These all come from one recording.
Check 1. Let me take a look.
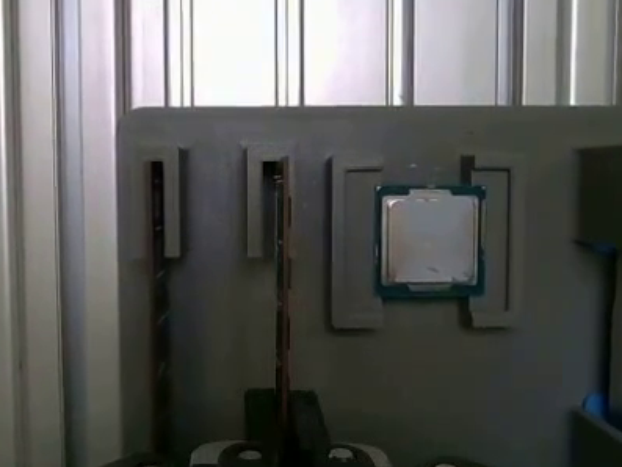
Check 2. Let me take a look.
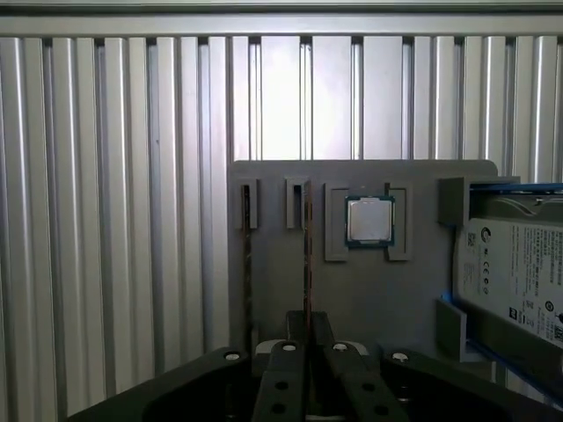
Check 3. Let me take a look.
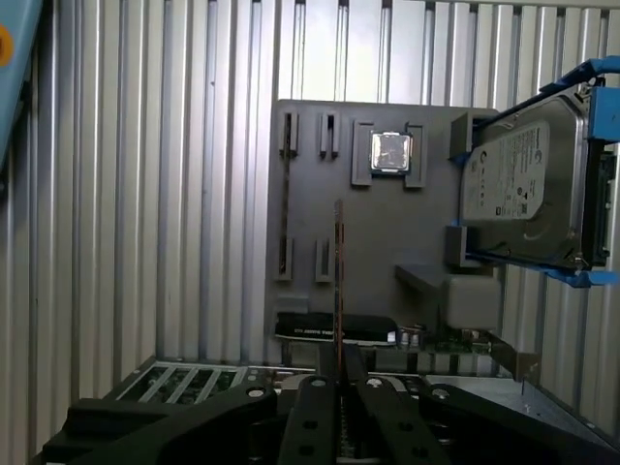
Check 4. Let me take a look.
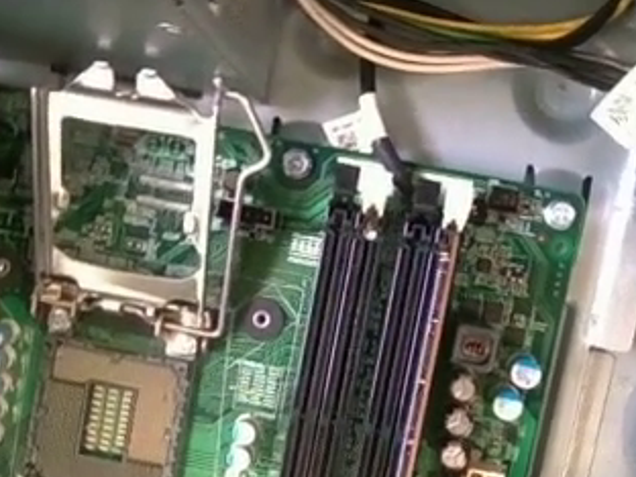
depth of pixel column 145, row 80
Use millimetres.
198 millimeters.
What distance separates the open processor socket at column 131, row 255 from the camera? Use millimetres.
227 millimeters.
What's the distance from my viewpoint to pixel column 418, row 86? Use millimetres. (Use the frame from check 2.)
264 millimeters.
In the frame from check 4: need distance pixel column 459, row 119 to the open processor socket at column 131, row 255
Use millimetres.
100 millimeters.
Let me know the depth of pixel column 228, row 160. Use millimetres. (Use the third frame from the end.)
266 millimeters.
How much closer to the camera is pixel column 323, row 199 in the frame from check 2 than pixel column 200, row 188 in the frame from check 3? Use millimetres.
90 millimeters.
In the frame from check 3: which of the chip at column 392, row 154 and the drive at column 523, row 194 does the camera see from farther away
The chip.
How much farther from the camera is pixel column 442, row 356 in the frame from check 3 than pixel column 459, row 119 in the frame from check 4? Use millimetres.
128 millimeters.
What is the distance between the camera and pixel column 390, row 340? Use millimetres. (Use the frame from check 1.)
220 millimeters.
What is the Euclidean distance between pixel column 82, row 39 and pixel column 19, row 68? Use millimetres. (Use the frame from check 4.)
66 millimeters.
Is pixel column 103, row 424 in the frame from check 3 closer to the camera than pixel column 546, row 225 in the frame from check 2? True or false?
False.
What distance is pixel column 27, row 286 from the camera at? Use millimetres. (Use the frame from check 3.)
352 millimeters.
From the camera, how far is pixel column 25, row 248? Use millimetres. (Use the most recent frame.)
230 millimeters.
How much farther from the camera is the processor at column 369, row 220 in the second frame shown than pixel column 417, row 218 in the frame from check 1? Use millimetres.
44 millimeters.
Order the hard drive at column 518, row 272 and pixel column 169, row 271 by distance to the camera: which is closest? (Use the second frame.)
The hard drive at column 518, row 272.
